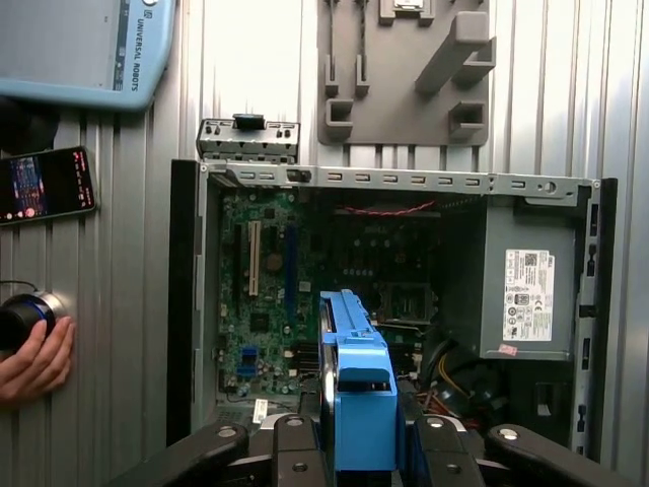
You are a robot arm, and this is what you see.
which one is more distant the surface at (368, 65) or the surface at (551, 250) The surface at (368, 65)
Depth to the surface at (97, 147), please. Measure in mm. 479 millimetres
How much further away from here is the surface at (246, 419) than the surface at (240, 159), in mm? 95 millimetres
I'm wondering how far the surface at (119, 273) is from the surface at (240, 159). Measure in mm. 241 millimetres
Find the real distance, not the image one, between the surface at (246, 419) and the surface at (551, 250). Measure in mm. 361 millimetres
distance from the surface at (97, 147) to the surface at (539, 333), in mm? 515 millimetres
